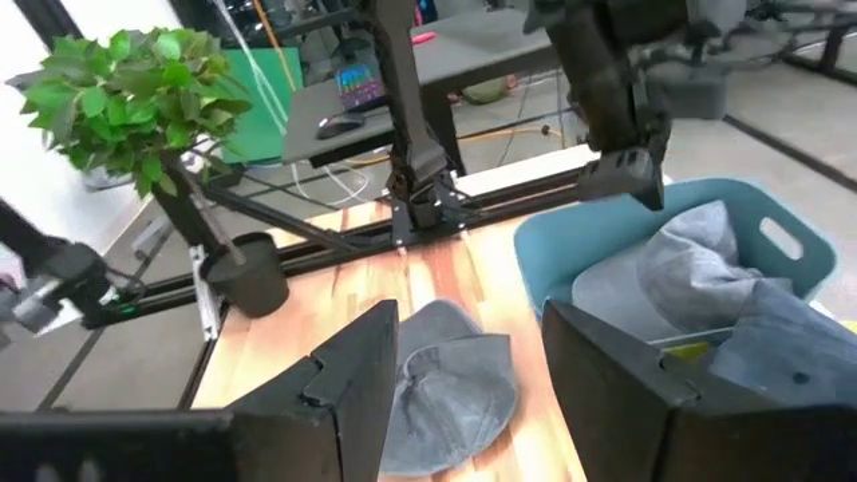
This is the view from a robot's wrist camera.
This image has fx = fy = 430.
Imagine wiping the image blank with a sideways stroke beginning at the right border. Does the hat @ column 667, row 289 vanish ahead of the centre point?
yes
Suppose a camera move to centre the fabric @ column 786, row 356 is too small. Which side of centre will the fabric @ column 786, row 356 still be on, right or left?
right
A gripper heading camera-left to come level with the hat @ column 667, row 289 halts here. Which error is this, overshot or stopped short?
overshot
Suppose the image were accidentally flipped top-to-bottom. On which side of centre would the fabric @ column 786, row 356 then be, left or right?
right
